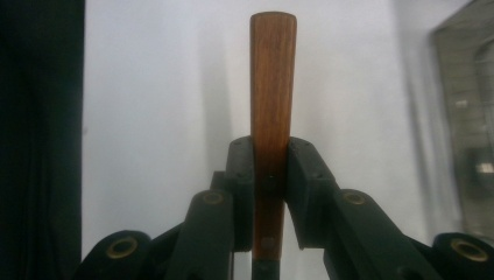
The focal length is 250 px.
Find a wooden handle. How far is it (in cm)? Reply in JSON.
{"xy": [273, 26], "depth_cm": 7.6}
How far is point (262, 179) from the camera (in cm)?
8.9
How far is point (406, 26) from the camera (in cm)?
18.1
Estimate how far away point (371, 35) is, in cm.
17.8
